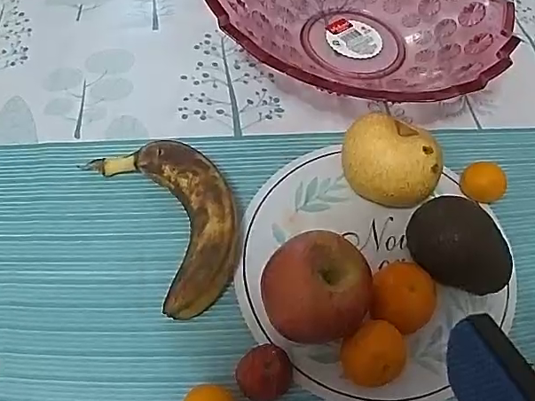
- the yellow pear width across: 7.1 centimetres
- sensor-to-dark avocado distance: 32.1 centimetres
- direct distance the yellow pear located at column 392, row 161–the white plate located at column 308, row 193: 7.3 centimetres
